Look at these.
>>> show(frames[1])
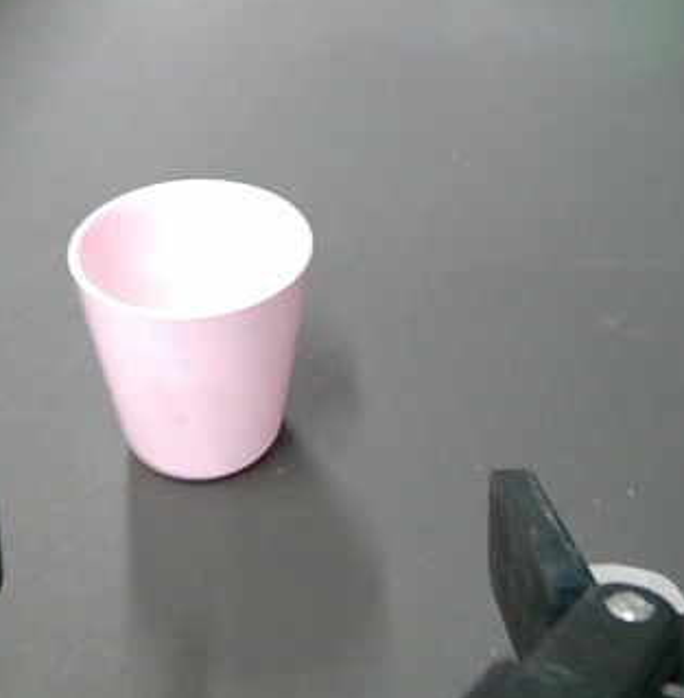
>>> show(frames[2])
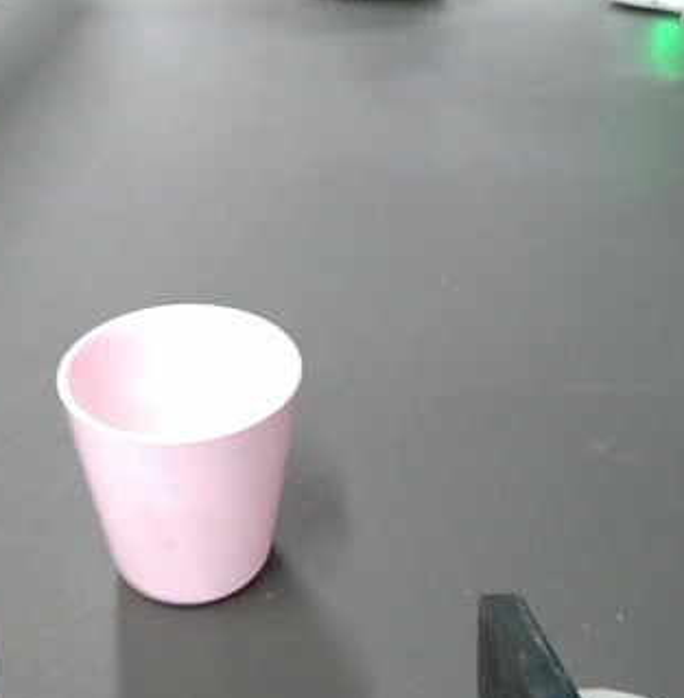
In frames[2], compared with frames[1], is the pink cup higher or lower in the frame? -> lower
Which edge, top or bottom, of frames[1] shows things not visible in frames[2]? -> bottom
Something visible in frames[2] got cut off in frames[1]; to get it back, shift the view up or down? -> up
